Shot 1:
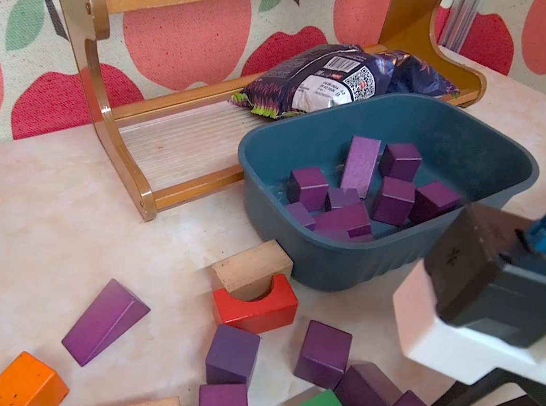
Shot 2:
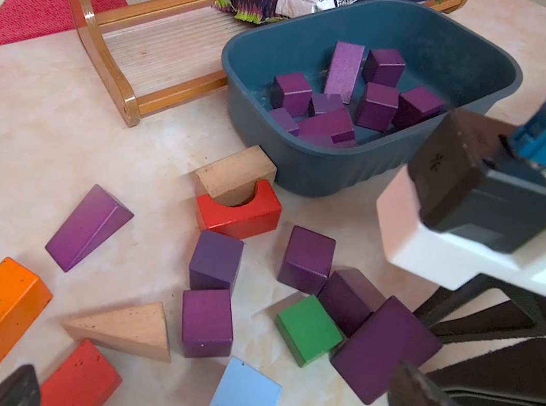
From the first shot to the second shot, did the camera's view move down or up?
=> Down.
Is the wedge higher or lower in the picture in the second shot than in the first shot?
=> Higher.
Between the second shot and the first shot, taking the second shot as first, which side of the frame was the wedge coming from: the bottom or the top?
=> The top.
